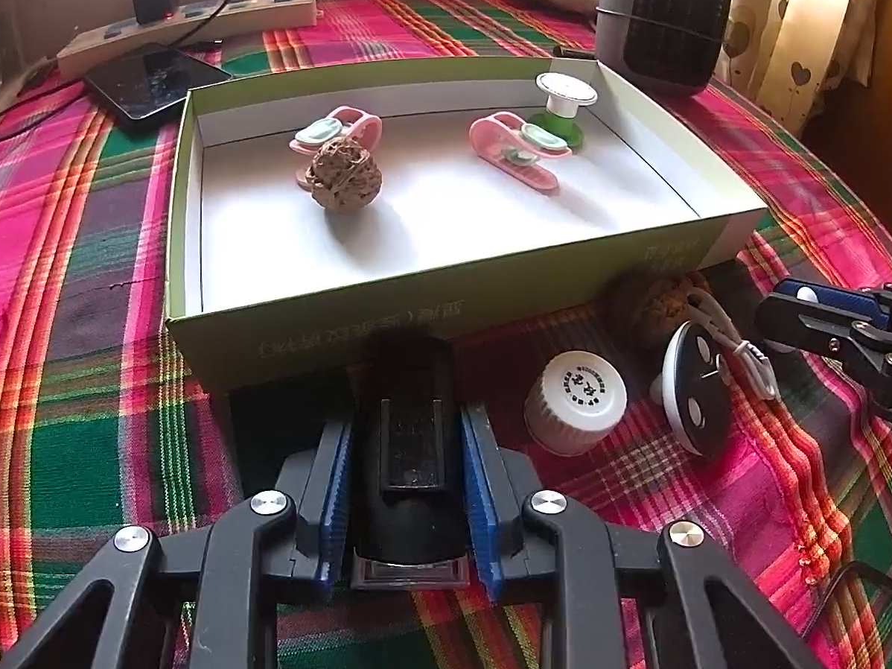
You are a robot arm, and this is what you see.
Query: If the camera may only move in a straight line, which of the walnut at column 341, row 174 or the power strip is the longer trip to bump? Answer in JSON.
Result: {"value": "the power strip"}
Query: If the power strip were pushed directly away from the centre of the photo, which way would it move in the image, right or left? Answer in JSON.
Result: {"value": "left"}
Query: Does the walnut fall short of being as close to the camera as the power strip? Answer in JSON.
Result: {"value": "no"}
